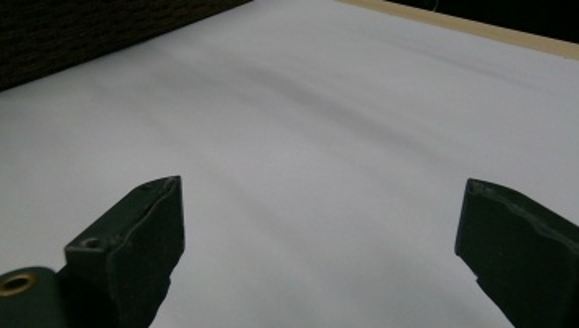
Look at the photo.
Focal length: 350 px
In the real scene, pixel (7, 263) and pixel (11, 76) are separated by 0.238m, point to point.
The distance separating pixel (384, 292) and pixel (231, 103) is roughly 0.211m.
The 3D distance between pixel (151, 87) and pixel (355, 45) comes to 0.222m.
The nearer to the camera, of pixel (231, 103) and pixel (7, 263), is pixel (7, 263).
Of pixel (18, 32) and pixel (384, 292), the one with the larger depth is pixel (18, 32).
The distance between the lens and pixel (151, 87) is 0.350m.
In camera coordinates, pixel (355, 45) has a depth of 0.384m.
